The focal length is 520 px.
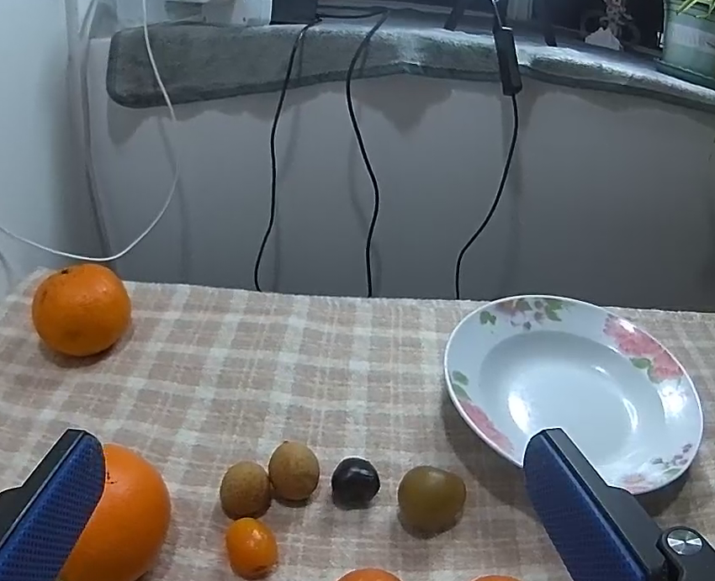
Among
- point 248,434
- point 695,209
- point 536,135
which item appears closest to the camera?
point 248,434

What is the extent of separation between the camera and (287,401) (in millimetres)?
313

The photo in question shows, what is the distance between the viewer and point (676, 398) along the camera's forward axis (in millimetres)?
296

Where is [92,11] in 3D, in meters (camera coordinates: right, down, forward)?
(-0.284, -0.308, 0.452)

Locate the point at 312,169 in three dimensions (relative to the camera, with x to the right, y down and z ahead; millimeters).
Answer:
(-47, -130, 543)

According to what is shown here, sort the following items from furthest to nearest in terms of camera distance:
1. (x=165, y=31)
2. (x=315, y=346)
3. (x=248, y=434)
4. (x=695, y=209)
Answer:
1. (x=695, y=209)
2. (x=165, y=31)
3. (x=315, y=346)
4. (x=248, y=434)

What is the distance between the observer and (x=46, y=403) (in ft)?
0.941

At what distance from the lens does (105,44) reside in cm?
45.5

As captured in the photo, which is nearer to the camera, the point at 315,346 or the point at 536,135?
the point at 315,346

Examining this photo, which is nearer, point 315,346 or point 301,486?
point 301,486

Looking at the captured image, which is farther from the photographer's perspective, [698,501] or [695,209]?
[695,209]

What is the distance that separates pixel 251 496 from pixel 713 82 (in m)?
0.674

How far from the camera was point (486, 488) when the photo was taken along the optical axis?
0.268 m

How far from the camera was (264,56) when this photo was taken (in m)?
0.469

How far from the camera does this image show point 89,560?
167 millimetres

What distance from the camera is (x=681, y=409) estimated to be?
0.286 metres

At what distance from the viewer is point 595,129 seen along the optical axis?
1.679 feet

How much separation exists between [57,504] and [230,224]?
51.9 cm

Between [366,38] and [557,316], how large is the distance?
1.016 feet

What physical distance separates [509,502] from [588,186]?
414 millimetres

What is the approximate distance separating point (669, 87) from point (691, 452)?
42.4 cm

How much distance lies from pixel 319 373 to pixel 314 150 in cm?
27.9

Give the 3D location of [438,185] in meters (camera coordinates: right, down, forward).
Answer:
(0.089, -0.114, 0.552)
